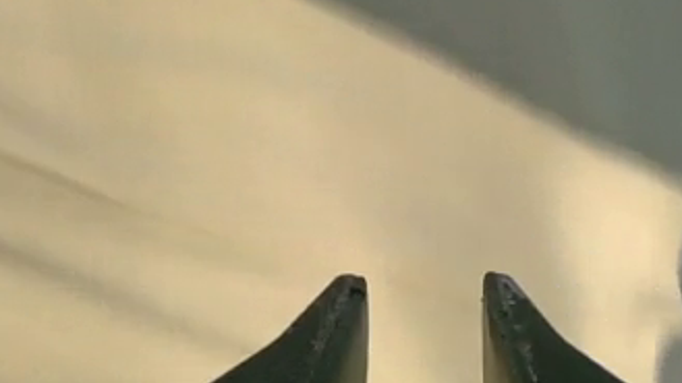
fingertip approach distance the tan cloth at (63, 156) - 88 mm
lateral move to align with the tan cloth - left by 113 mm
